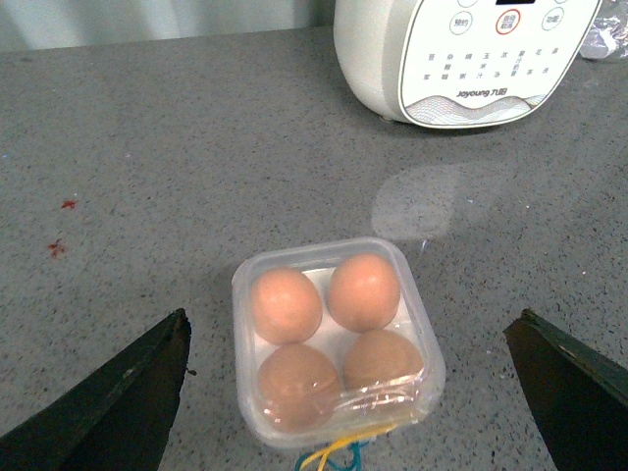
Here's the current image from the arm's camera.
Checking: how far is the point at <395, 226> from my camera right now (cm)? From where the picture was taken, the point at <395, 226> is about 31.5 cm away.
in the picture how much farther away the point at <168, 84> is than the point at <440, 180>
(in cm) The extra depth of the point at <168, 84> over the point at <440, 180> is 9.8 cm.
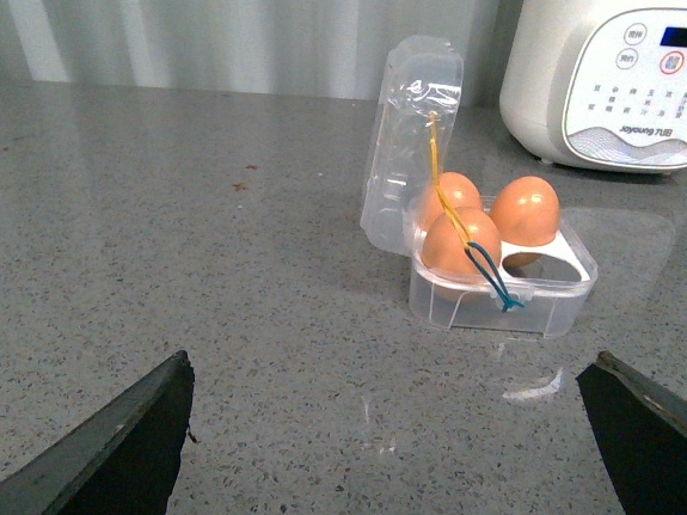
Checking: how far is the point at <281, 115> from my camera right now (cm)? From where the picture was taken, the point at <281, 115> is about 62.6 cm away.
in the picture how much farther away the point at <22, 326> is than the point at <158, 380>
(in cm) The extra depth of the point at <22, 326> over the point at <158, 380> is 16.3 cm.
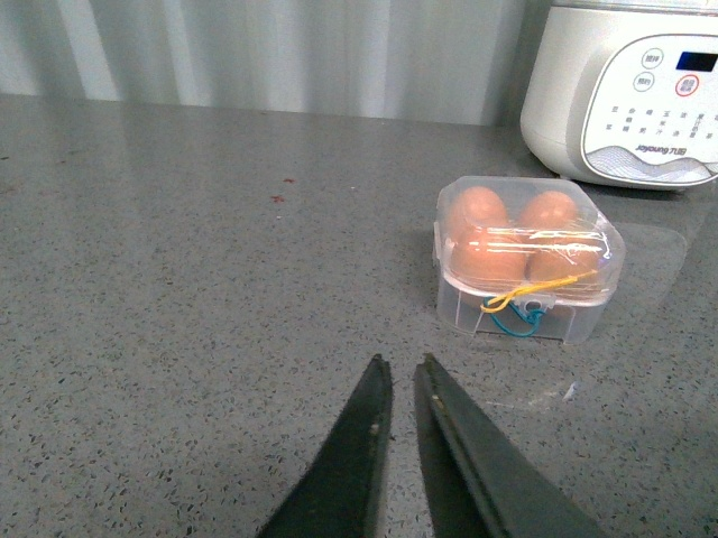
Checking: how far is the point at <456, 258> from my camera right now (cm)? From where the picture was taken, the point at <456, 258> is about 26.2 cm away.
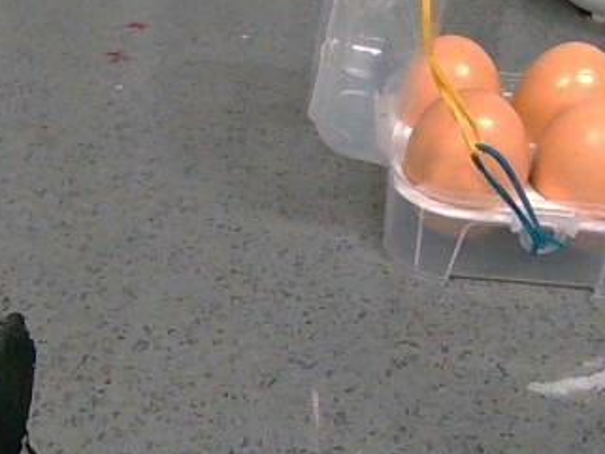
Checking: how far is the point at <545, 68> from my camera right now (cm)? From where the picture was taken, the point at <545, 68> is about 29.2 cm away.
